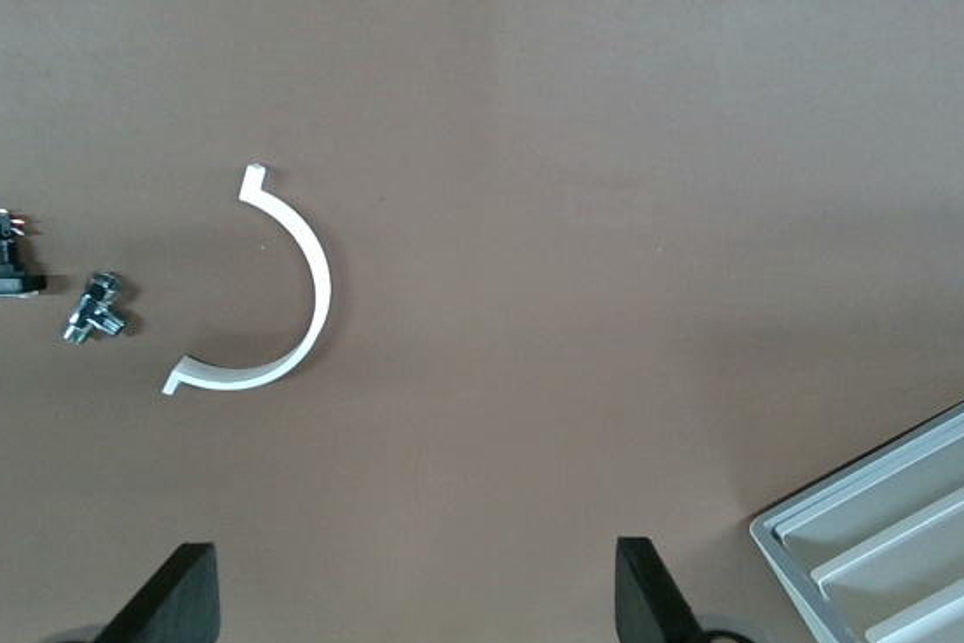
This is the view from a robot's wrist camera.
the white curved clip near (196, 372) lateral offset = 202 millimeters to the left.
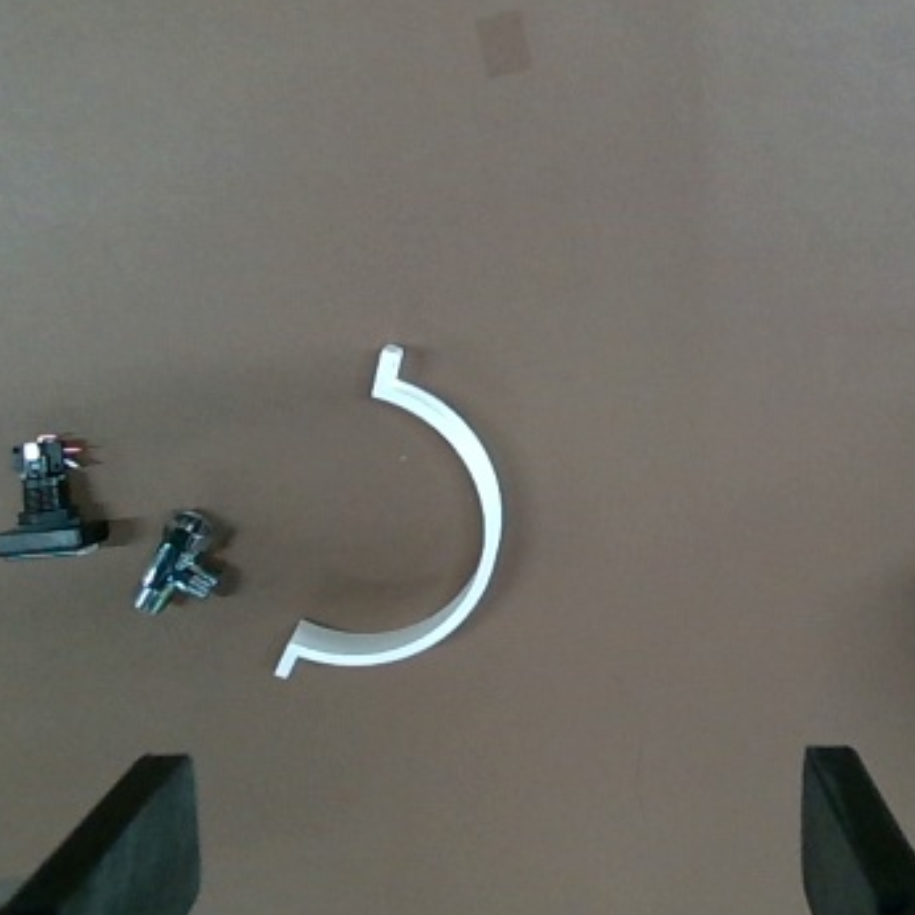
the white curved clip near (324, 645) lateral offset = 127 millimeters to the left.
